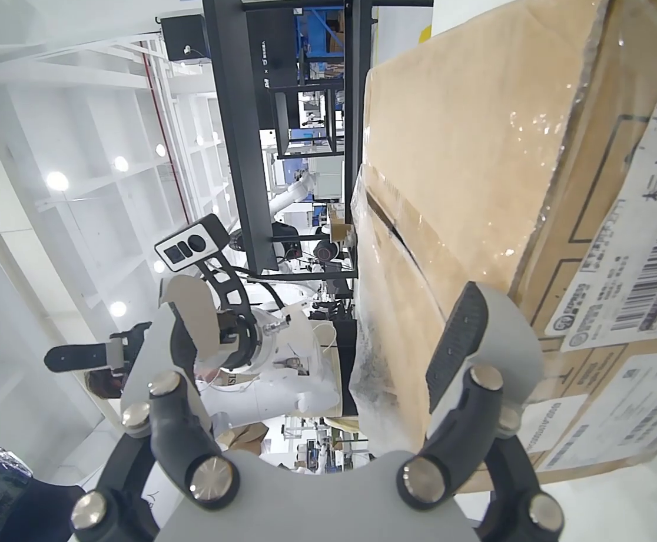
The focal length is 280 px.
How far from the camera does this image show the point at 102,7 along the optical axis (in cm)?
315.0

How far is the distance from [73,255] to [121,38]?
2.866 meters

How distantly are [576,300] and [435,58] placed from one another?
138 mm

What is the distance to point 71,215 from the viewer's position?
3.726 m

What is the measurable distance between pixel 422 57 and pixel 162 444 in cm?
21.3

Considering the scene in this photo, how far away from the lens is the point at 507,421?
2.69 inches

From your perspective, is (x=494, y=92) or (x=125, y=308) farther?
(x=125, y=308)

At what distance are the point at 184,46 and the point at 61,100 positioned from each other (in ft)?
5.766

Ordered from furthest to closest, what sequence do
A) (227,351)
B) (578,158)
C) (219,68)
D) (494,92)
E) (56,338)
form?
(56,338), (219,68), (227,351), (494,92), (578,158)

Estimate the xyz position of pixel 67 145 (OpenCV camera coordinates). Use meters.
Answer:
(-3.470, -1.659, 3.674)

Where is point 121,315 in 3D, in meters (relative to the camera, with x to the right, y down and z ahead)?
(-3.215, 0.713, 4.437)

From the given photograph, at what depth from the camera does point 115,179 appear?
14.475ft

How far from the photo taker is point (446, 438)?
0.199 feet

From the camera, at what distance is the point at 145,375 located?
0.269 feet

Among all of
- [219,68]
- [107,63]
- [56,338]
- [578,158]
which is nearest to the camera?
[578,158]

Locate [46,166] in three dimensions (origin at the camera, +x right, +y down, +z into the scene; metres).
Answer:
(-3.481, -1.279, 3.392)

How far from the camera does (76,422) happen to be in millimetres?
3272

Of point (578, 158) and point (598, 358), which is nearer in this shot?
point (578, 158)

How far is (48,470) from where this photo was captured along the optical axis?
112.71 inches

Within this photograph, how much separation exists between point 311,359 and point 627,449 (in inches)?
12.73

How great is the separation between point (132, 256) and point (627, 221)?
5.772 meters

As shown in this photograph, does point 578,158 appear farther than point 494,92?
No

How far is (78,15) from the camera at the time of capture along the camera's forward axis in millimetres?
3198
